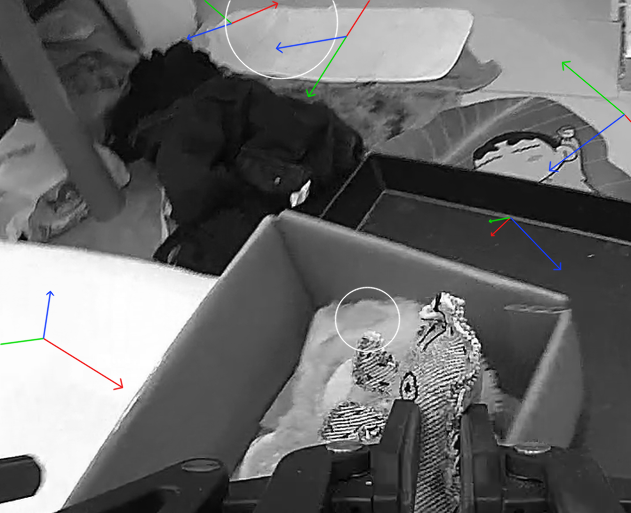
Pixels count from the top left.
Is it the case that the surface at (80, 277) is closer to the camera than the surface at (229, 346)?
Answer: no
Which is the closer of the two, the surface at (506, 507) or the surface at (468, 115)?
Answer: the surface at (506, 507)
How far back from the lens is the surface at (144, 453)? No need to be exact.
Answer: 0.28 metres
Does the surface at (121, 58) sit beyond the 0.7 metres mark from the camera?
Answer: yes
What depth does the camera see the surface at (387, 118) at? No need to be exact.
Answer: 1.23 metres
